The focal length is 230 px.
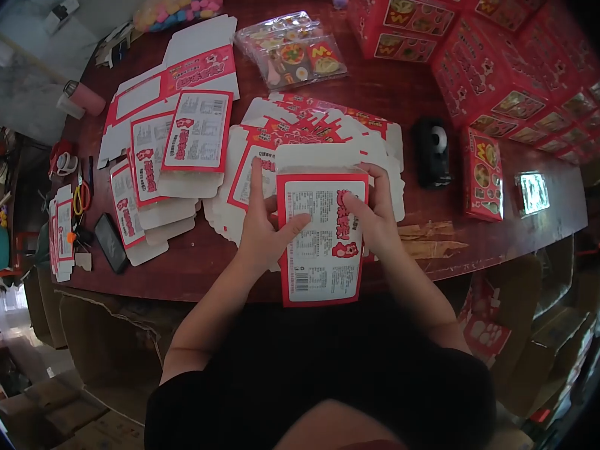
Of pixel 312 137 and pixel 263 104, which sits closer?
pixel 312 137

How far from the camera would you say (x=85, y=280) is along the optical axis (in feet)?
1.469

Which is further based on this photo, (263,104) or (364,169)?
(263,104)

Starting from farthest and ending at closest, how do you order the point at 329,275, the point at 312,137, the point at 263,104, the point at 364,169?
the point at 263,104, the point at 312,137, the point at 329,275, the point at 364,169

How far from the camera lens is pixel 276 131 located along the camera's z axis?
39.2cm

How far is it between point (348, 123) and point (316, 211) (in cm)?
19.2

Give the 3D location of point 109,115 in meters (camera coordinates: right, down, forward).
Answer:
(-0.588, -0.343, 0.474)

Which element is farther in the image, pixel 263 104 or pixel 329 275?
pixel 263 104

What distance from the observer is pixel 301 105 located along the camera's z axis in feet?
1.530

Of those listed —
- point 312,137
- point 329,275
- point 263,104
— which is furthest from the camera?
point 263,104

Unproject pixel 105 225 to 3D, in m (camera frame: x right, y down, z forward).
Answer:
(-0.517, 0.005, 0.454)

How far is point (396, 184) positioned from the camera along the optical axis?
0.392 metres

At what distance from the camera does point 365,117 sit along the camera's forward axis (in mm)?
461

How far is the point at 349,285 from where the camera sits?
34.6 centimetres

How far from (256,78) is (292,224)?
40.7 cm

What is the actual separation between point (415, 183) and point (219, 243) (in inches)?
17.34

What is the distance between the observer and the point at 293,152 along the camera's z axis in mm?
321

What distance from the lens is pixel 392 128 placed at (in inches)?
17.72

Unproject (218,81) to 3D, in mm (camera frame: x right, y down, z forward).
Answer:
(-195, -354, 459)

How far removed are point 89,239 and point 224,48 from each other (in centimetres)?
66.8

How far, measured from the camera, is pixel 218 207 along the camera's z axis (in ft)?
1.367

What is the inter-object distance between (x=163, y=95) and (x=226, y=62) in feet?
0.640

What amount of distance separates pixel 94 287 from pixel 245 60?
30.02 inches
